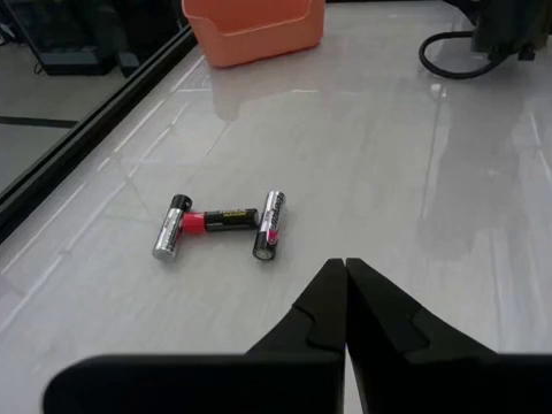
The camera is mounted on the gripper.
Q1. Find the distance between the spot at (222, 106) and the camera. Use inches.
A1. ~14.6 in

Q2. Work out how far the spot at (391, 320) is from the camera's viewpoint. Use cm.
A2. ~6.6 cm

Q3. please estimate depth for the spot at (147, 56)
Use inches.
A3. ~91.6 in

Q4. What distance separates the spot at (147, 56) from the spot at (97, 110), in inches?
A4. ~86.6 in

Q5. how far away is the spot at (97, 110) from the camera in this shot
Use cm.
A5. ~37.2 cm

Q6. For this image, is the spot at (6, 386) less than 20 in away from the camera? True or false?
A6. true

